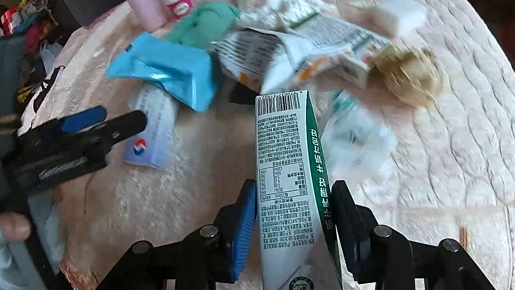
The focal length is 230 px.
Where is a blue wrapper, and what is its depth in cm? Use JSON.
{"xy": [167, 75], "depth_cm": 20.6}
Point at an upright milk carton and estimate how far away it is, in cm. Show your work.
Position in the image: (292, 193)
Opposite edges: (257, 200), (330, 194)
Size in pixels = sqrt((330 - 257)**2 + (200 - 194)**2) = 73 px
True size ~ 3.1 cm
Depth = focal length * true size / size in pixels = 230 * 3.1 / 73 = 9.8 cm
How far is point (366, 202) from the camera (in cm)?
15.1
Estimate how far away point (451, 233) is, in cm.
12.2
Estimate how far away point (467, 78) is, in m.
0.19
